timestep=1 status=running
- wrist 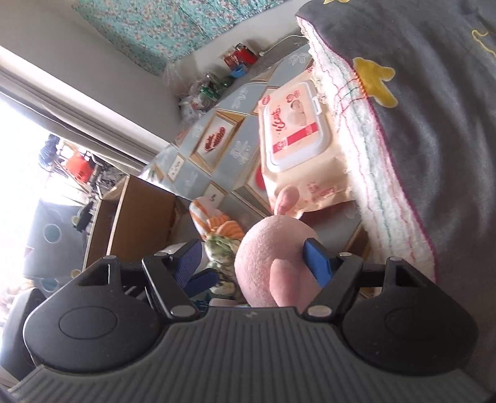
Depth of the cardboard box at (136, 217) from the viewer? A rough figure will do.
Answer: Approximately 434 millimetres
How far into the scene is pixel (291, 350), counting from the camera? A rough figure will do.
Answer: Approximately 43 millimetres
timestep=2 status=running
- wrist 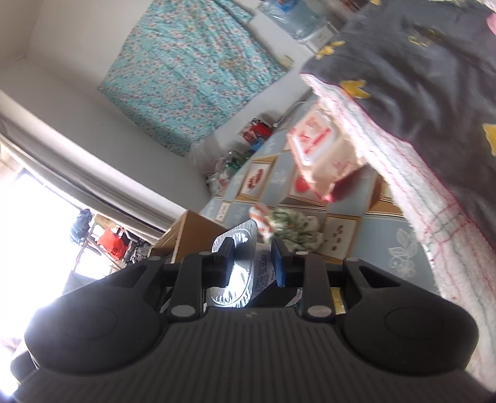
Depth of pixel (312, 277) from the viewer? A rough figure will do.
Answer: Approximately 74 millimetres
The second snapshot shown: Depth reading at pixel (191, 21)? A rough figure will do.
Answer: Approximately 1438 millimetres
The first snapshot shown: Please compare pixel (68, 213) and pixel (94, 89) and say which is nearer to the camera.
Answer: Pixel (94, 89)
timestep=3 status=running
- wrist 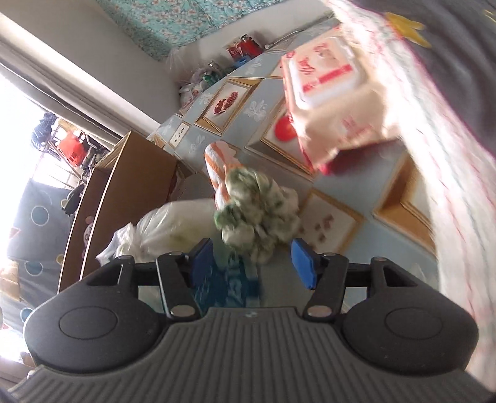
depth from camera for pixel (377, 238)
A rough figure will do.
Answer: Approximately 181 millimetres
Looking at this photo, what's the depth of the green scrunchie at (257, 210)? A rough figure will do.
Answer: Approximately 221 millimetres
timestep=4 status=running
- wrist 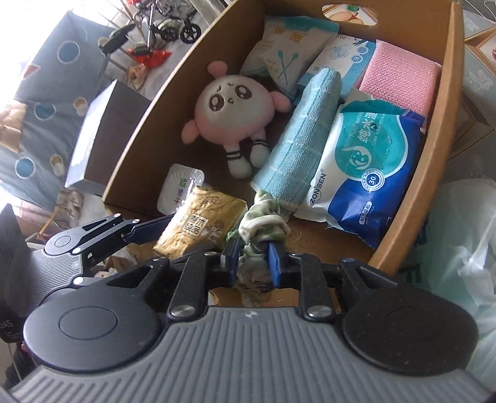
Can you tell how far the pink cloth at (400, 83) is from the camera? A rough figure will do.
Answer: Approximately 202 millimetres
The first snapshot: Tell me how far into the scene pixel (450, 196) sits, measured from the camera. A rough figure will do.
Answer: Approximately 116 millimetres
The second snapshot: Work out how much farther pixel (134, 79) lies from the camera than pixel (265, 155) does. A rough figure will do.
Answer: Approximately 1100 millimetres
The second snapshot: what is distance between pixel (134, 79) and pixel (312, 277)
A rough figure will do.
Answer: Approximately 2233 millimetres
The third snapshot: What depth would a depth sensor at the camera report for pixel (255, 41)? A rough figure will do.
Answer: Approximately 1536 millimetres
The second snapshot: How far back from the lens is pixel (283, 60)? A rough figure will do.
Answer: Approximately 1652 millimetres
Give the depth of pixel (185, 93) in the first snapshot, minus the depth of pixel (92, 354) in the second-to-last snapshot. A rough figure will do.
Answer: 1877 millimetres
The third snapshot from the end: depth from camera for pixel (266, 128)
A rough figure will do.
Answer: Approximately 1963 millimetres
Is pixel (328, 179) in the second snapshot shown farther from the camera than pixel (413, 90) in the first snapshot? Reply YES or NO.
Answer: YES
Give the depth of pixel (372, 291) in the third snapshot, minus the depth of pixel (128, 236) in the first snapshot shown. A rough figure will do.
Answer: -346 millimetres
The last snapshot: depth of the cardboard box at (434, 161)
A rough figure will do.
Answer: Approximately 107 millimetres
